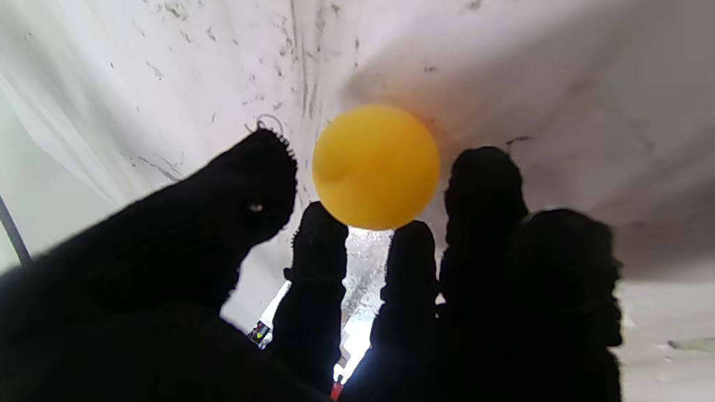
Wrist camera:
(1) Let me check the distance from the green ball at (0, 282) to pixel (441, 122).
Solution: No green ball in view, so I can't say.
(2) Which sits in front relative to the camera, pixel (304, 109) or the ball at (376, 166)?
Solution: the ball at (376, 166)
